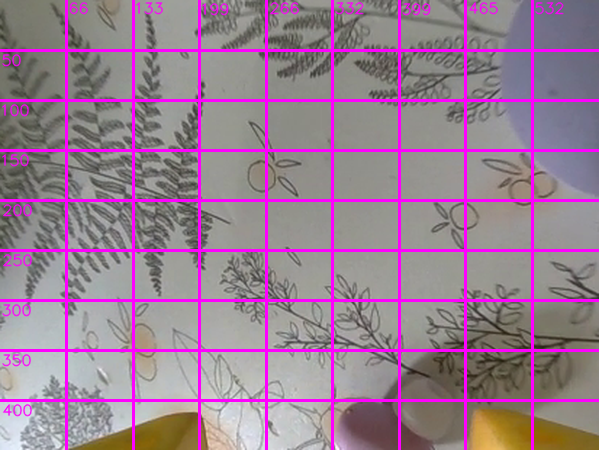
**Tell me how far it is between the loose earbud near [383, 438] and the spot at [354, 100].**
From the loose earbud near [383, 438] to the spot at [354, 100] it is 7.3 cm.

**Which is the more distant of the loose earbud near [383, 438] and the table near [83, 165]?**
Out of the loose earbud near [383, 438] and the table near [83, 165], the one further from the camera is the table.

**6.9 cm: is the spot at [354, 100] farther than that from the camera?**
Yes.

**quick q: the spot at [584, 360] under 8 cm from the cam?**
No.

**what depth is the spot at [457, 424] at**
The spot at [457, 424] is at a depth of 12.0 cm.

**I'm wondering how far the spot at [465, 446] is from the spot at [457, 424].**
The spot at [457, 424] and the spot at [465, 446] sit about 0.5 cm from each other.

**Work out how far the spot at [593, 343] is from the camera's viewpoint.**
The distance between the lens and the spot at [593, 343] is 10.3 cm.

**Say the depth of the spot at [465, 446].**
The spot at [465, 446] lies at roughly 11.9 cm from the camera.

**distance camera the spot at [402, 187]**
From the look of it, the spot at [402, 187] is 12.2 cm from the camera.

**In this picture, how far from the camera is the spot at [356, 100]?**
The distance from the camera to the spot at [356, 100] is 12.6 cm.

